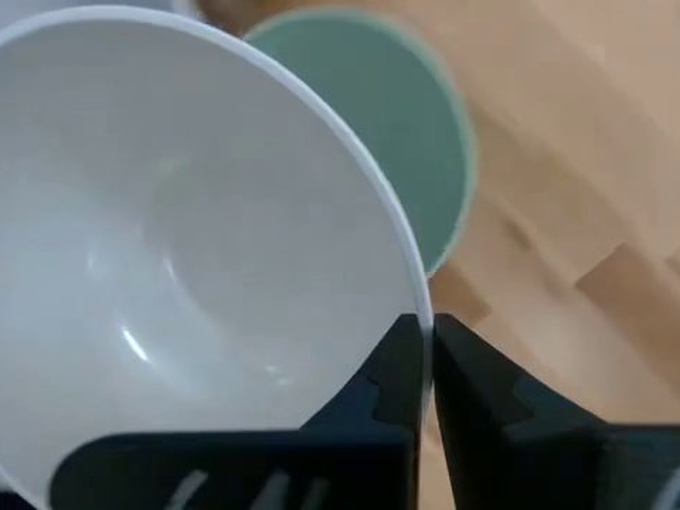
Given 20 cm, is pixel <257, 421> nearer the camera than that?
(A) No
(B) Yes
B
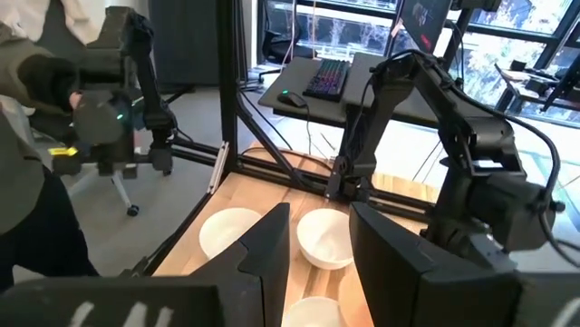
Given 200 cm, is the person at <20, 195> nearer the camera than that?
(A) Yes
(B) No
A
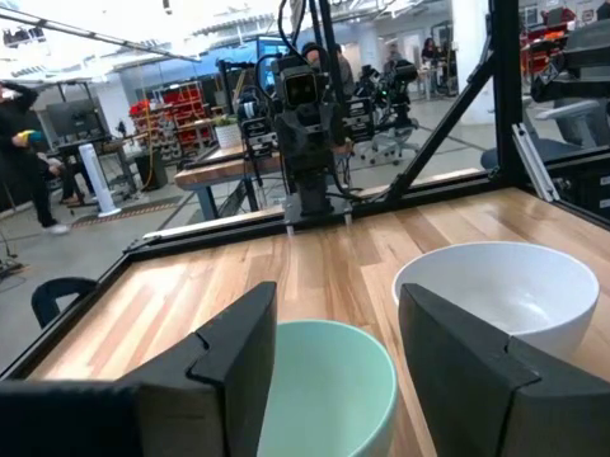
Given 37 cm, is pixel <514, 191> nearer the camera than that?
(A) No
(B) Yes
A
